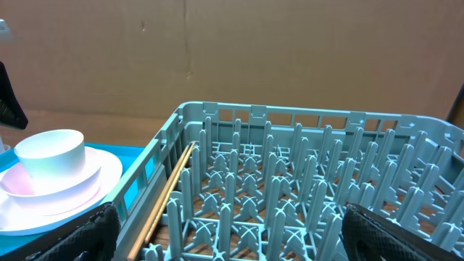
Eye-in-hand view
Which side edge of the image, right or left, would the plate at <98, 182> reach first if pushed sideways along the shortest route out?
left
From the camera's view, if a tape measure were pulled out from the gripper to reach the cup at <51, 155>, which way would it extend, left or right?
left
